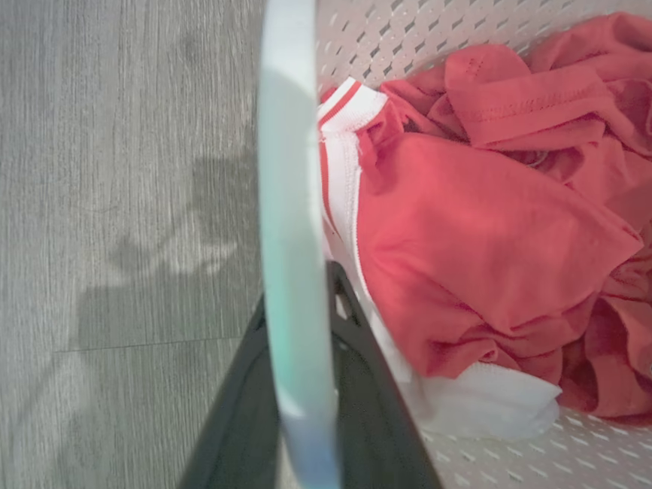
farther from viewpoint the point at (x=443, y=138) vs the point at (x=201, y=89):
The point at (x=201, y=89)
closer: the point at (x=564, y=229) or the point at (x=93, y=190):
The point at (x=564, y=229)
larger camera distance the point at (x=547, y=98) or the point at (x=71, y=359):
The point at (x=71, y=359)
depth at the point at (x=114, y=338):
21 cm
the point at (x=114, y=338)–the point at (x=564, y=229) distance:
25 cm
